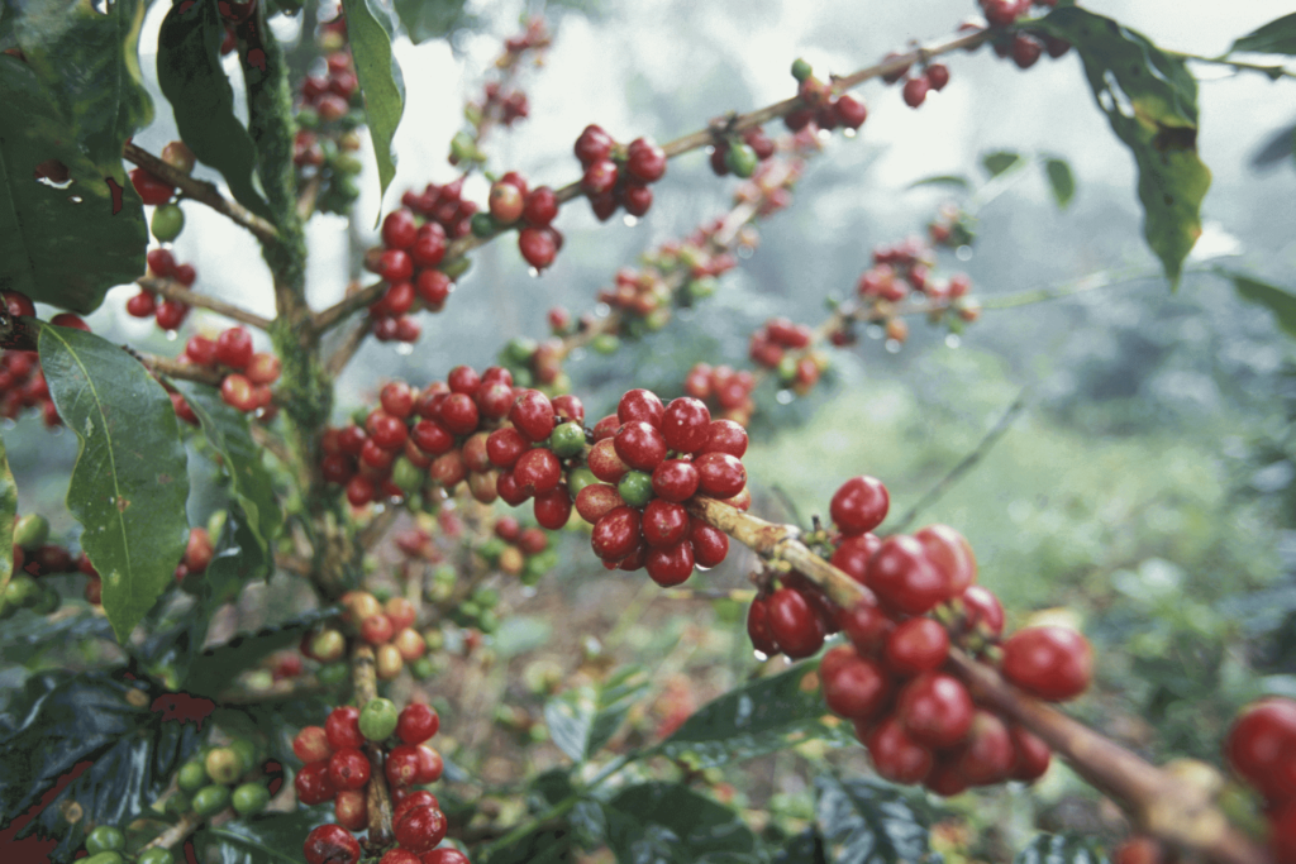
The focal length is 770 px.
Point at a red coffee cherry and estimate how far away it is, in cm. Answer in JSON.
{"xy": [1048, 662], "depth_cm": 13.3}
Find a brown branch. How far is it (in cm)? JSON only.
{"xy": [372, 749], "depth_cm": 24.6}
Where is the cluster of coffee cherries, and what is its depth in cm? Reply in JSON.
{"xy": [424, 438], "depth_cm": 25.0}
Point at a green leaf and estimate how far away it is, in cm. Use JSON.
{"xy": [120, 469], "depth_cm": 21.0}
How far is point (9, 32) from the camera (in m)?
0.191
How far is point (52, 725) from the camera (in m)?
0.259
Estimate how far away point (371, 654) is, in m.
0.290
